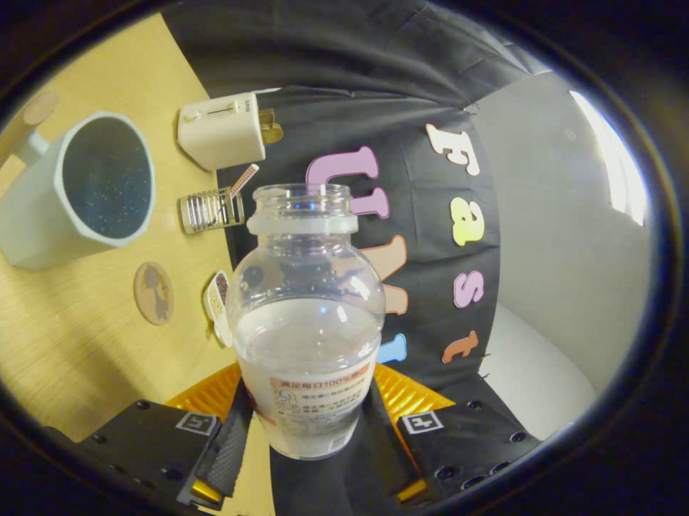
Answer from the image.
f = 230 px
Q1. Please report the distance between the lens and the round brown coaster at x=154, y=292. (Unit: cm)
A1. The depth is 20.3 cm.

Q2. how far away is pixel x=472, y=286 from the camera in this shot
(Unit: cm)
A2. The depth is 109.5 cm.

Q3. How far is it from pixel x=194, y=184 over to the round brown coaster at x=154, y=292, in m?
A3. 0.304 m or so.

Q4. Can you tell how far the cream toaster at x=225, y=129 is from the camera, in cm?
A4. Estimated at 31.6 cm.

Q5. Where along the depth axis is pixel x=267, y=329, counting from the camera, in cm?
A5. That's 7.8 cm.

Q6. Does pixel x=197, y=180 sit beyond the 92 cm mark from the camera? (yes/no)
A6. no

